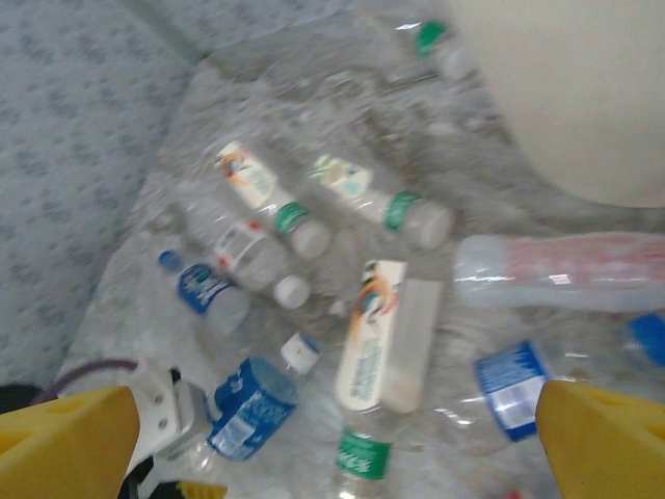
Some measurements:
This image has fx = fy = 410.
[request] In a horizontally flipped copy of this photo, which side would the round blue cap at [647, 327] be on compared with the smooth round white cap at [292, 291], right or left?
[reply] left
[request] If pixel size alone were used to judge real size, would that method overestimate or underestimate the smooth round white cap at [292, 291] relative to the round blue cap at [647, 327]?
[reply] underestimate
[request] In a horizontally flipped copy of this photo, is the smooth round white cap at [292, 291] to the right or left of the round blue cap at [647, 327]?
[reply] right
